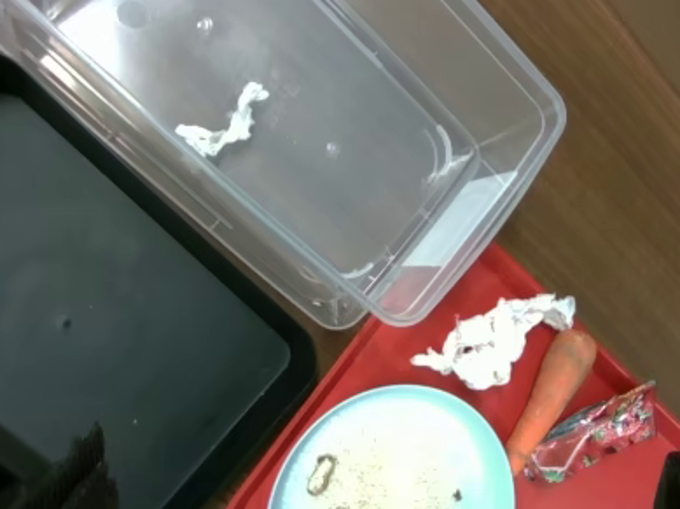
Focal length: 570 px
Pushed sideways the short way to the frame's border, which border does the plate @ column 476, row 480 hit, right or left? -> right
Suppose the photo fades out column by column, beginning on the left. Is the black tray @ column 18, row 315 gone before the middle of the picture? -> yes
